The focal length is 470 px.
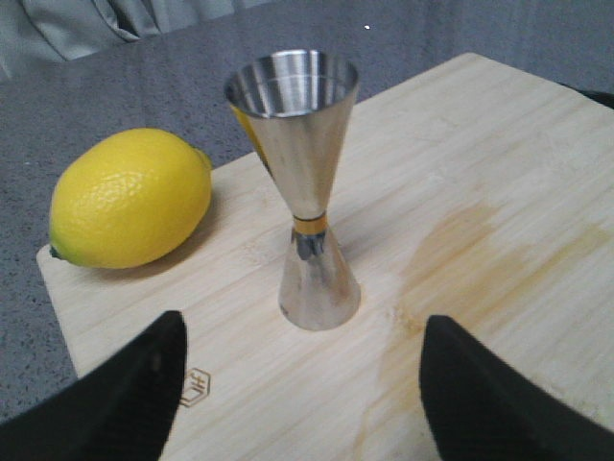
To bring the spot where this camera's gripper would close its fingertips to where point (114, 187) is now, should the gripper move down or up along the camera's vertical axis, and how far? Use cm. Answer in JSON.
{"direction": "up", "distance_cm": 4.4}

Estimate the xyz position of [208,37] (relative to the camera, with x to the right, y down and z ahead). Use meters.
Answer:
(-0.117, -0.204, 0.560)

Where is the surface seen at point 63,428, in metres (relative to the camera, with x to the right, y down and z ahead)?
(-0.035, 0.031, 0.068)

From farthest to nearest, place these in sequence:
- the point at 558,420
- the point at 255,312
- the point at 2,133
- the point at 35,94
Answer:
the point at 35,94
the point at 2,133
the point at 255,312
the point at 558,420

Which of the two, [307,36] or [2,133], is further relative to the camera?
[307,36]

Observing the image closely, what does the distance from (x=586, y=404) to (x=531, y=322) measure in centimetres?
4.0

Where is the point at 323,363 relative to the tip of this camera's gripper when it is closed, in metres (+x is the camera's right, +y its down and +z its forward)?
(0.008, 0.034, 0.092)

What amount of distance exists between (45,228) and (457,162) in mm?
279

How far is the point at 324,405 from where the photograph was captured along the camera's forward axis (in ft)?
0.64

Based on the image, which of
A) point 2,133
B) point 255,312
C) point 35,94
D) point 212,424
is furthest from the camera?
point 35,94

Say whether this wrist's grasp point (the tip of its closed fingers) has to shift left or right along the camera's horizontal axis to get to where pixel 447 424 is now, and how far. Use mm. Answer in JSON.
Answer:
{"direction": "right", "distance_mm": 30}

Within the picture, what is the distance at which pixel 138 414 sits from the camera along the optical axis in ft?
0.28

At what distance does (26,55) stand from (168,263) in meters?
0.40

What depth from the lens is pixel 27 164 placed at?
0.39m

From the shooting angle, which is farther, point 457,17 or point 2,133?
point 457,17

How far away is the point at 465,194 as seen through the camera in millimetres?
284

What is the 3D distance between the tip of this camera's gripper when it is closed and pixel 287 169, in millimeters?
70

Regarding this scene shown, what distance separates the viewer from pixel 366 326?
0.22 meters

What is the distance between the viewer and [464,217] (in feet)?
0.88

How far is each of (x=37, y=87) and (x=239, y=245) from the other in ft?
1.19

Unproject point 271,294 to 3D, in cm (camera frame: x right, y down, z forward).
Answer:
(-1.9, 4.3, 24.1)

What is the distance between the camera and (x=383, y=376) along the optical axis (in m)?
0.20

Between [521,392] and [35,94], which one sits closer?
[521,392]

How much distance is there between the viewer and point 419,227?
26.7cm

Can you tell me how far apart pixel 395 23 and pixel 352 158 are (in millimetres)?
291

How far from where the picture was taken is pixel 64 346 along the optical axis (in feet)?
0.82

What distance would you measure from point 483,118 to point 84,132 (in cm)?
33.1
